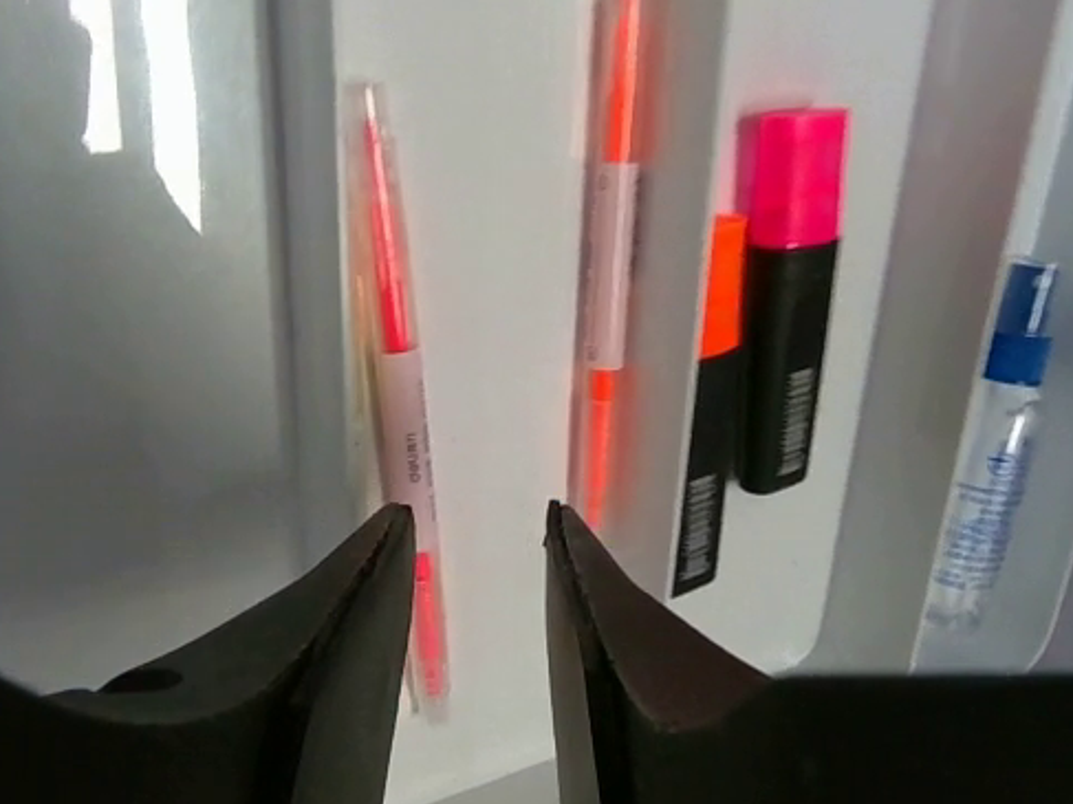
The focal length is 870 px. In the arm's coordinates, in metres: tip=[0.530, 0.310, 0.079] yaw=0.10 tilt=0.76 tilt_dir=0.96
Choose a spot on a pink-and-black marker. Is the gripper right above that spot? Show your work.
Pink-and-black marker: pixel (783, 309)
Going straight down, the gripper lands at: (368, 442)
Offset right in the image ~ 0.111 m
Offset up in the image ~ 0.021 m
Image right, in the arm's axes = (cos(yaw), sin(yaw)) = (cos(0.10), sin(0.10)) = (0.995, 0.100)
Image up, in the arm's axes = (-sin(yaw), cos(yaw)) = (-0.100, 0.995)
Move = offset right * image right + offset up * image up = 0.111 * (0.995, 0.100) + 0.021 * (-0.100, 0.995) = (0.108, 0.032) m
Goal = tip + move = (0.530, 0.310) + (0.108, 0.032) = (0.638, 0.342) m
Distance to move = sqrt(0.108**2 + 0.032**2) = 0.113 m
Lined up (within 0.02 m)? 0.113 >= 0.02, so no
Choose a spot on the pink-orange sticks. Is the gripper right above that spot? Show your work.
Pink-orange sticks: pixel (393, 441)
Going straight down, the gripper lands at: (368, 442)
Offset right in the image ~ 0.006 m
Offset up in the image ~ -0.001 m
Image right, in the arm's axes = (cos(yaw), sin(yaw)) = (cos(0.10), sin(0.10)) = (0.995, 0.100)
Image up, in the arm's axes = (-sin(yaw), cos(yaw)) = (-0.100, 0.995)
Move = offset right * image right + offset up * image up = 0.006 * (0.995, 0.100) + (-0.001) * (-0.100, 0.995) = (0.006, 0.000) m
Goal = tip + move = (0.530, 0.310) + (0.006, 0.000) = (0.536, 0.310) m
Distance to move = sqrt(0.006**2 + 0.000**2) = 0.006 m
Lined up (within 0.02 m)? 0.006 < 0.02, so yes
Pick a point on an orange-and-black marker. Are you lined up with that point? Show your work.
Orange-and-black marker: pixel (710, 419)
Going straight down, the gripper lands at: (368, 442)
Offset right in the image ~ 0.089 m
Offset up in the image ~ -0.006 m (as if seen from straight overhead; perspective puts the point's pixel above the landing spot)
Image right, in the arm's axes = (cos(yaw), sin(yaw)) = (cos(0.10), sin(0.10)) = (0.995, 0.100)
Image up, in the arm's axes = (-sin(yaw), cos(yaw)) = (-0.100, 0.995)
Move = offset right * image right + offset up * image up = 0.089 * (0.995, 0.100) + (-0.006) * (-0.100, 0.995) = (0.089, 0.003) m
Goal = tip + move = (0.530, 0.310) + (0.089, 0.003) = (0.619, 0.313) m
Distance to move = sqrt(0.089**2 + 0.003**2) = 0.089 m
Lined up (within 0.02 m)? 0.089 >= 0.02, so no
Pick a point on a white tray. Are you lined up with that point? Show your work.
White tray: pixel (866, 219)
Going straight down, the gripper lands at: (368, 442)
Offset right in the image ~ 0.156 m
Offset up in the image ~ 0.041 m
Image right, in the arm's axes = (cos(yaw), sin(yaw)) = (cos(0.10), sin(0.10)) = (0.995, 0.100)
Image up, in the arm's axes = (-sin(yaw), cos(yaw)) = (-0.100, 0.995)
Move = offset right * image right + offset up * image up = 0.156 * (0.995, 0.100) + 0.041 * (-0.100, 0.995) = (0.151, 0.056) m
Goal = tip + move = (0.530, 0.310) + (0.151, 0.056) = (0.681, 0.366) m
Distance to move = sqrt(0.151**2 + 0.056**2) = 0.161 m
Lined up (within 0.02 m)? 0.161 >= 0.02, so no
